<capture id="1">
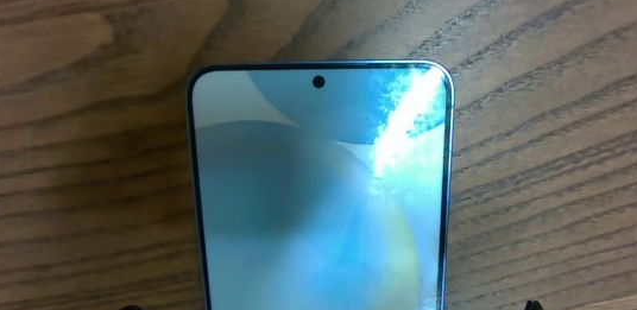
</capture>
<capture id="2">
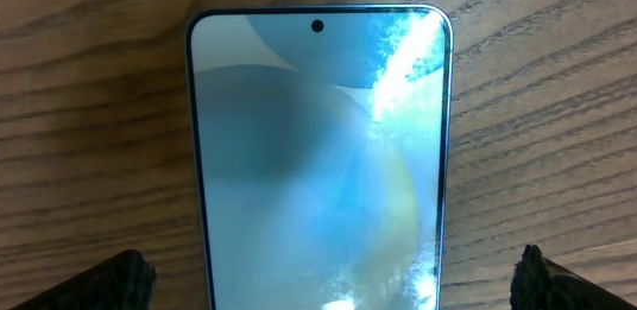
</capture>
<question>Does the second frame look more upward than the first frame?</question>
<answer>no</answer>
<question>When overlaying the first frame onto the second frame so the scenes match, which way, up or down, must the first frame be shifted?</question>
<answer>up</answer>
